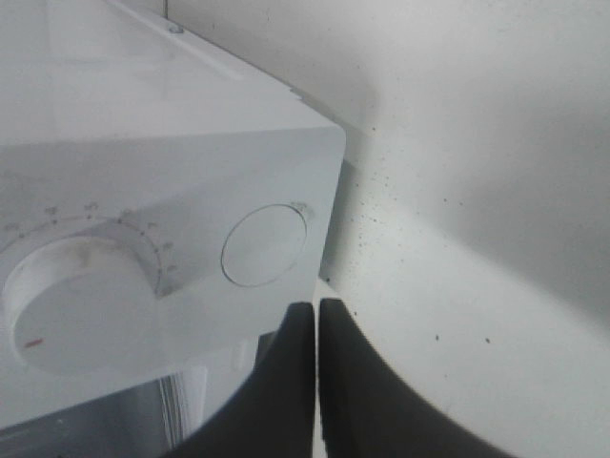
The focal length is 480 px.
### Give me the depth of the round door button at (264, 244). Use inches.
6.6

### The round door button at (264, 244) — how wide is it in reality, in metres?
0.034

